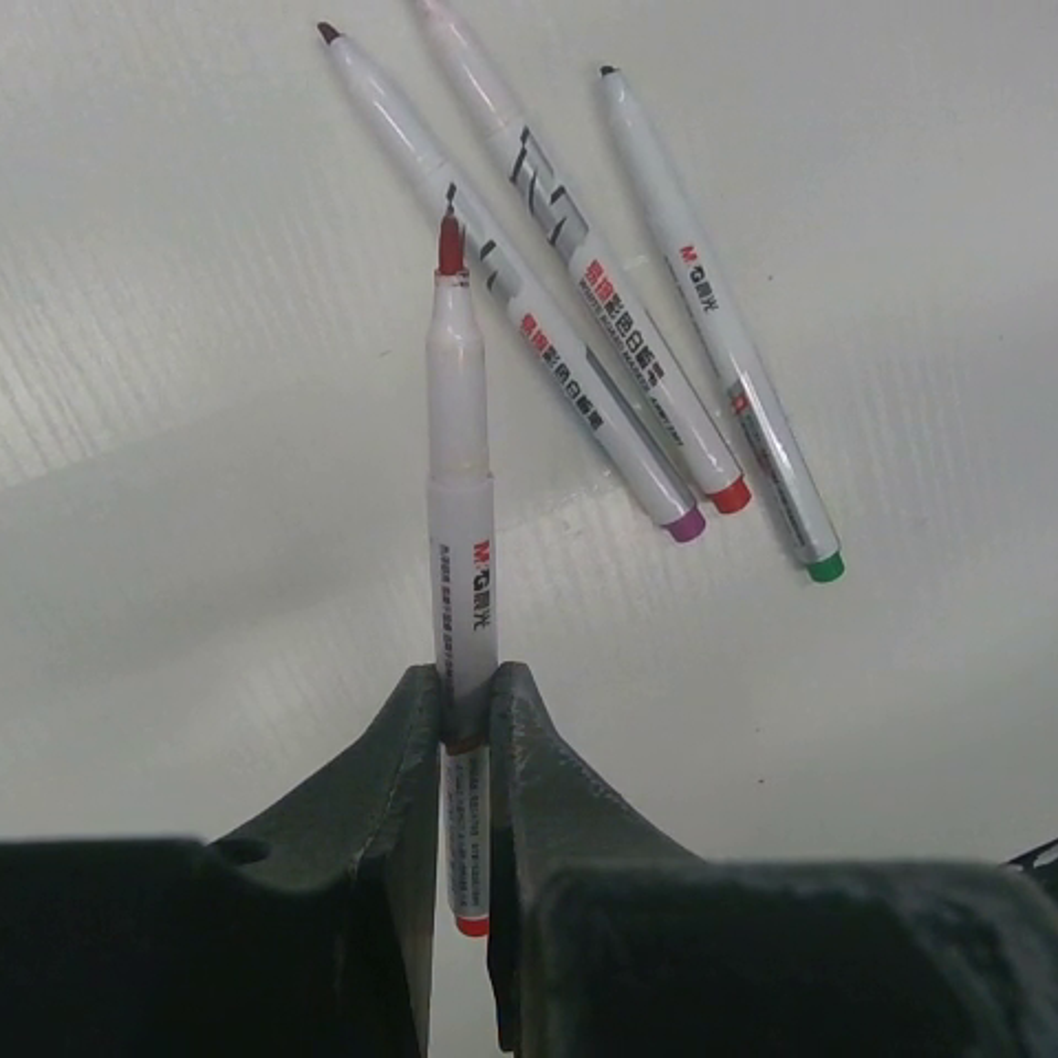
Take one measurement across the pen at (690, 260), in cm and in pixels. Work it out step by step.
Physical size ≈ 12.9 cm
Opposite edges: (603, 67), (835, 579)
Apparent size = √((835 − 603)² + (579 − 67)²) = 562 px
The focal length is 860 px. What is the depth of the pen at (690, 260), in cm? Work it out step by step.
Depth = focal length × physical size ÷ apparent size = 860 × 12.9 ÷ 562 = 19.7 cm
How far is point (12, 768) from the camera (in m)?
0.19
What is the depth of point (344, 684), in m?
0.20
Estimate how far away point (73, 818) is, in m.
0.20
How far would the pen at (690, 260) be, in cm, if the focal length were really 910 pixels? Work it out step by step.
Depth = focal length × physical size ÷ apparent size = 910 × 12.9 ÷ 562 = 20.9 cm
